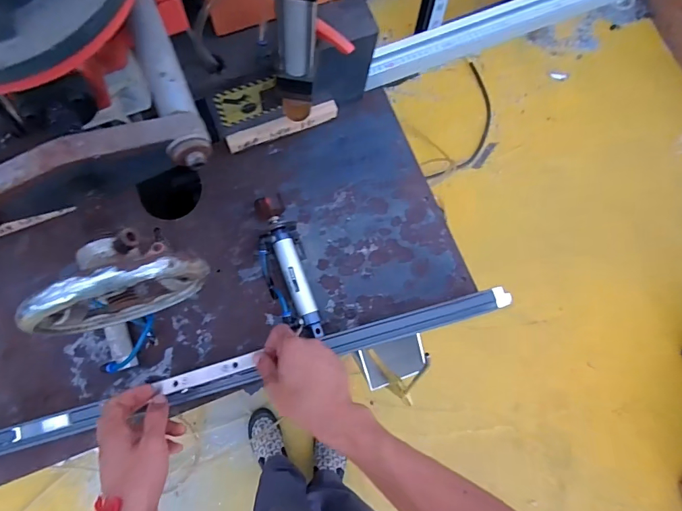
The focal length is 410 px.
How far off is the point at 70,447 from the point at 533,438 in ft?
4.732

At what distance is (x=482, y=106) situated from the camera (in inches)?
65.75

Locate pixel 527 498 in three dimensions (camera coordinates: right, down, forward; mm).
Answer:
(634, 842, 1452)

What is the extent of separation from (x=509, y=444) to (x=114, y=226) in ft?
4.784

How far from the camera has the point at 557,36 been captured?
1.766m

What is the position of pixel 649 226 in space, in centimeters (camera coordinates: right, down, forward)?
(116.0, -10.5, 170.1)

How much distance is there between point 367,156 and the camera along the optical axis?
68.7 centimetres

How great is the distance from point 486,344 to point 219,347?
1142 millimetres

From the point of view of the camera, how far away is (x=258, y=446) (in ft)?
4.078

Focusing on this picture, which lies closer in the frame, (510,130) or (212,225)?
(212,225)

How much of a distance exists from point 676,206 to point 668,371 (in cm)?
72.7

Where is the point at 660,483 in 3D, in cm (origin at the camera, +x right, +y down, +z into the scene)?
(106.8, 77.4, 146.8)

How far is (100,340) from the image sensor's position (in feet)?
1.883

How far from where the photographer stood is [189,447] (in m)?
1.269

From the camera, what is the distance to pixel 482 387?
1.486 meters

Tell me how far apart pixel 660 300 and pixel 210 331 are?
1.605m

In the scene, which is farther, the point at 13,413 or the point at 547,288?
the point at 547,288

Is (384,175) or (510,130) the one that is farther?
(510,130)

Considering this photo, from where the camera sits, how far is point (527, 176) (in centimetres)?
161.5

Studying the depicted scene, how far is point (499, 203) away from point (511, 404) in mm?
722

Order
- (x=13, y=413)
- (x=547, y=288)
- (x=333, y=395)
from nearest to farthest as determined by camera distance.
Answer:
(x=333, y=395) < (x=13, y=413) < (x=547, y=288)

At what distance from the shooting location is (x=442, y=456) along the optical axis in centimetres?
143.4

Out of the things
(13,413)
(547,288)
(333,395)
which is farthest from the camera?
(547,288)
